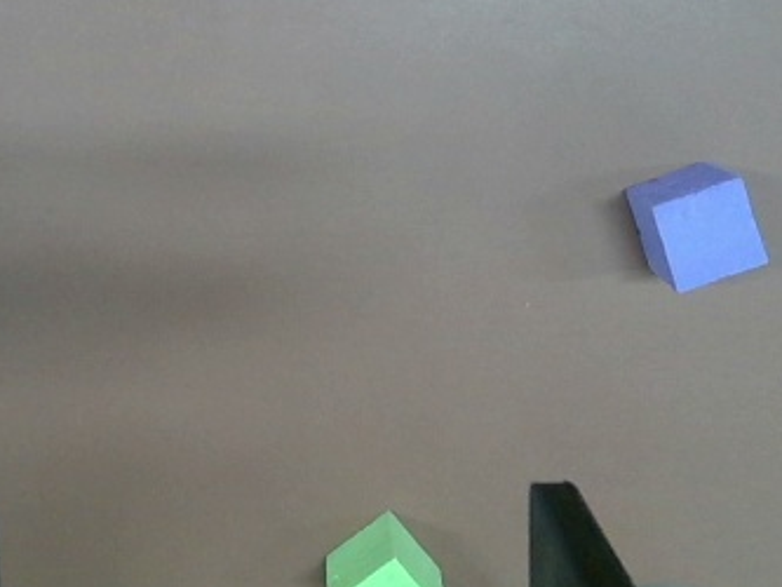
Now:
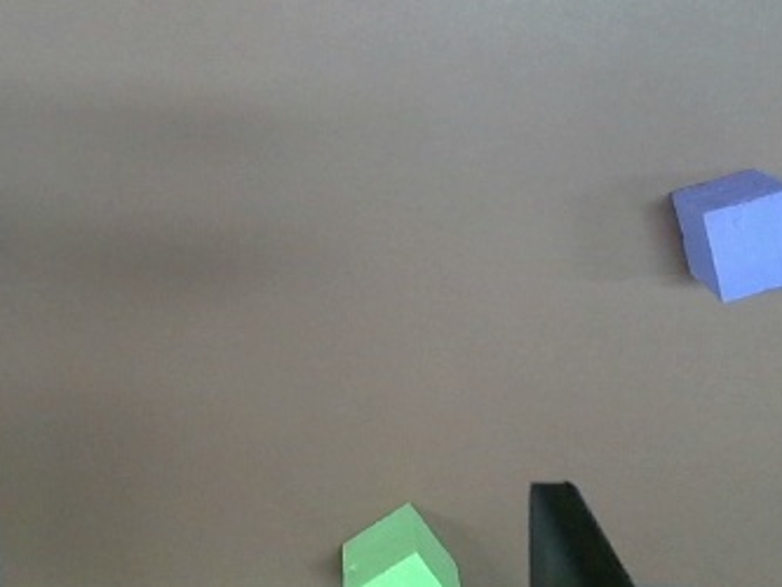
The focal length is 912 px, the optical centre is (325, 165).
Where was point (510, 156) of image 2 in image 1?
[465, 162]
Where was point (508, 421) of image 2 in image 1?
[481, 424]
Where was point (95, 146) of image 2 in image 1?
[61, 175]
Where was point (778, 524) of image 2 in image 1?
[754, 512]
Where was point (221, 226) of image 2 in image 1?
[188, 247]
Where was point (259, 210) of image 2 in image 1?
[224, 229]
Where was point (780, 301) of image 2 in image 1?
[739, 291]
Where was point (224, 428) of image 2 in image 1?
[203, 445]
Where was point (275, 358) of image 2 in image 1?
[249, 373]
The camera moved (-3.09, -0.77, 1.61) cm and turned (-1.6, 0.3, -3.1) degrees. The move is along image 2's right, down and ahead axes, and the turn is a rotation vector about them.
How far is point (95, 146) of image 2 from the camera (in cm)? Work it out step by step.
Match in image 1: (61, 175)
Lens distortion: small
With the camera's turn undone = (61, 175) rotated by (1.6, -0.3, 3.1) degrees = (56, 135)
Shift in x = 56 - 95 = -39 px
Pixels from centre = 56 - 325 = -269 px
Depth = (focal length · move right - pixels from centre · move ahead) / shift = (912 · (-3.09) - (-269) · 1.61) / (-39) = (-2818.08 - (-433.09)) / (-39) = -2384.99 / (-39) = 61.2 cm
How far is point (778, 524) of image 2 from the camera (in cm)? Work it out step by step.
Match in image 1: (754, 512)
Lens distortion: small
With the camera's turn undone = (754, 512) rotated by (1.6, -0.3, 3.1) degrees = (725, 505)
Shift in x = 725 - 778 = -53 px
Pixels from centre = 725 - 325 = 400 px
Depth = (focal length · move right - pixels from centre · move ahead) / shift = (912 · (-3.09) - 400 · 1.61) / (-53) = (-2818.08 - 644) / (-53) = -3462.08 / (-53) = 65.3 cm
